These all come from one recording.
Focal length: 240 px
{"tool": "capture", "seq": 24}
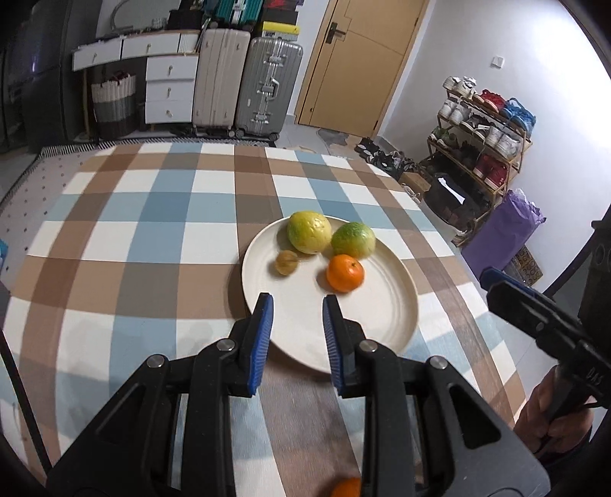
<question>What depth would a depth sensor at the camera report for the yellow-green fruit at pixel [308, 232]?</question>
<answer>around 25.0 centimetres</answer>
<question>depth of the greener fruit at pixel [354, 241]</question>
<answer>around 26.0 centimetres</answer>
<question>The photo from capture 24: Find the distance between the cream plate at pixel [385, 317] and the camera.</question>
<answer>around 24.4 centimetres</answer>
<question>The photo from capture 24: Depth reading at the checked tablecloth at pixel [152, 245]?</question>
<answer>around 23.2 centimetres</answer>
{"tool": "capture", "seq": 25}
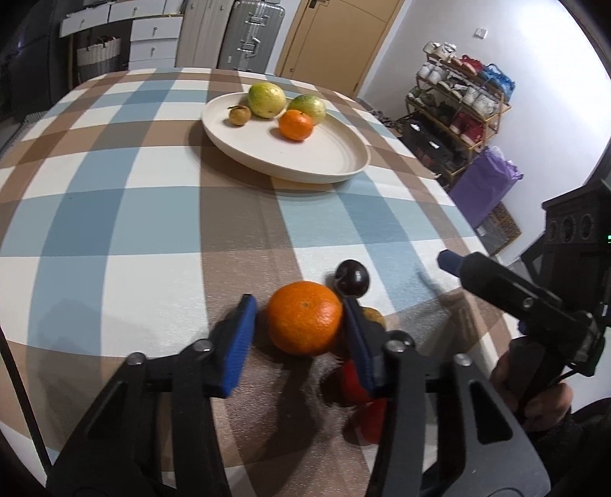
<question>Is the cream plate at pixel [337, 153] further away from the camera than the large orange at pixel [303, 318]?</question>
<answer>yep</answer>
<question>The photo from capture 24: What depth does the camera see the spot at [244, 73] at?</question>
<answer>around 122.2 centimetres</answer>
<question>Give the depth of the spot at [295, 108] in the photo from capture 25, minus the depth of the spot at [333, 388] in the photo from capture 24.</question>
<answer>9.3 centimetres</answer>
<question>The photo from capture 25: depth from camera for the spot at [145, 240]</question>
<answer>around 13.3 centimetres</answer>
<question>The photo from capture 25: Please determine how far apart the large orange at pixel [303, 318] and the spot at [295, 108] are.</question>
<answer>around 26.4 centimetres</answer>
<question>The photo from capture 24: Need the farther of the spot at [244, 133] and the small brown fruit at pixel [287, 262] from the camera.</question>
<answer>the spot at [244, 133]</answer>
